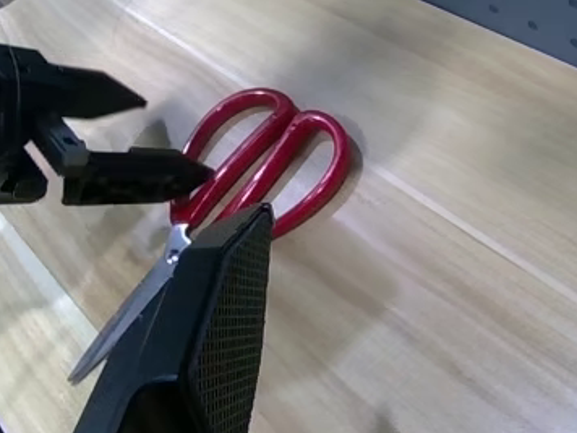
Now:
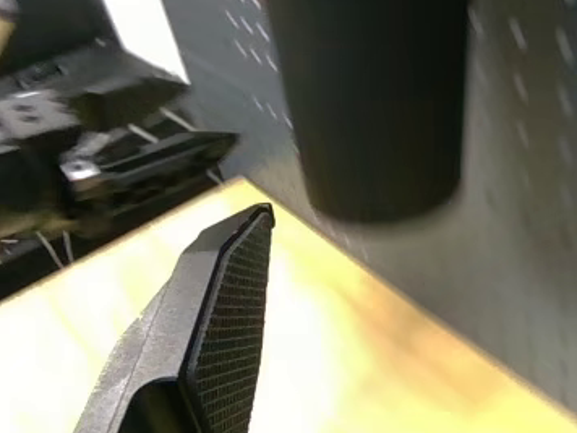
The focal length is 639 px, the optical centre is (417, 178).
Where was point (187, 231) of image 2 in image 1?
out of view
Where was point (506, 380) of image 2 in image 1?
[493, 35]
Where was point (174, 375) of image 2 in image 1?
on the gripper
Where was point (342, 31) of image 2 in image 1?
out of view
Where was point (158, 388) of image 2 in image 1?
on the gripper
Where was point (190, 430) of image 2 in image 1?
on the gripper
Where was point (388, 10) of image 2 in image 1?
out of view
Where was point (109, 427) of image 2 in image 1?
on the gripper
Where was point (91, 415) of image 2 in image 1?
on the gripper
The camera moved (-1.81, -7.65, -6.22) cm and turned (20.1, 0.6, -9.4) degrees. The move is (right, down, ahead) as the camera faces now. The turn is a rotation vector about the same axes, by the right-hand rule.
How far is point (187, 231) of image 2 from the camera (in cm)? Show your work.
In image 1: out of view, so can't triangulate
Estimated depth ≈ 57.2 cm
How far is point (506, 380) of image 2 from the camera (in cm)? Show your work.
In image 1: (493, 35)
Lens distortion: small
With the camera's turn undone = (493, 35) rotated by (-20.1, -0.6, 9.4) degrees = (489, 275)
Parallax in y = 275 − 380 = -105 px
Pixels from centre = 275 − 178 = 97 px
Depth = (focal length × move down − pixels from centre × move ahead) / parallax = (639 × (-7.65) − 97 × (-6.22)) / (-105) = (-4888.35 − (-603.34)) / (-105) = -4285.01 / (-105) = 40.8 cm
